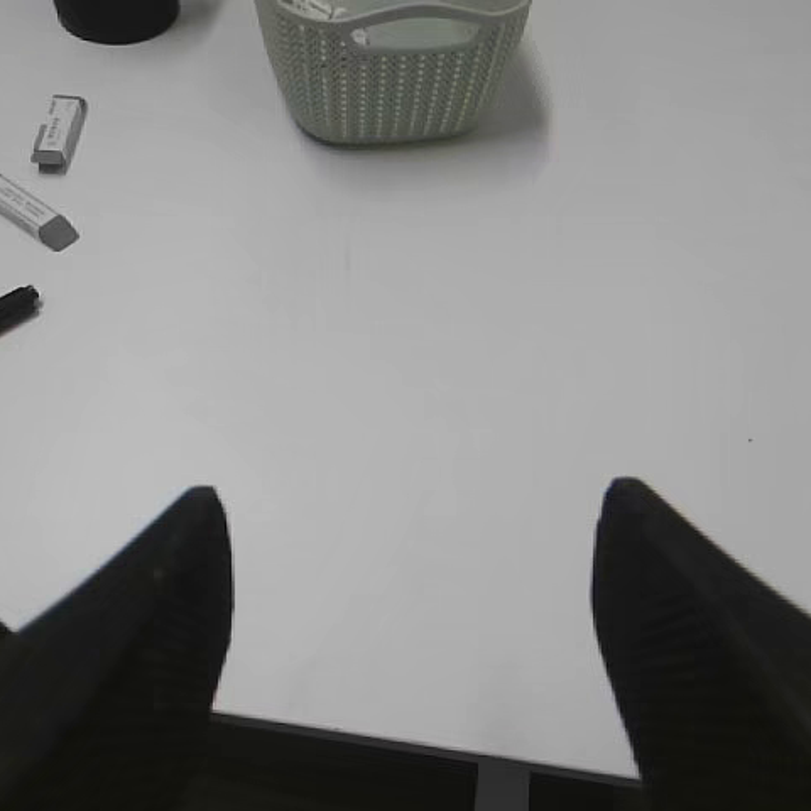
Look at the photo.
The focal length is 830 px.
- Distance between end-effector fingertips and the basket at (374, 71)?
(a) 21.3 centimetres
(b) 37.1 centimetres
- b
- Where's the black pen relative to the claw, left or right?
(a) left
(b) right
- a
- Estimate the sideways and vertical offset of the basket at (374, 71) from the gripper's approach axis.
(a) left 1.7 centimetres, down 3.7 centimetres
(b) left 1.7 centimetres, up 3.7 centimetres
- b
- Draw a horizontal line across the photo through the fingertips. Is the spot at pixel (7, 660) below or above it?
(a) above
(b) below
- b
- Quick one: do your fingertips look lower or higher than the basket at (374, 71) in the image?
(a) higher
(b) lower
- b
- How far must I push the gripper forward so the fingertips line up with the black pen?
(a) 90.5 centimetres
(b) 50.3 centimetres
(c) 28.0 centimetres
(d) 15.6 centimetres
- c
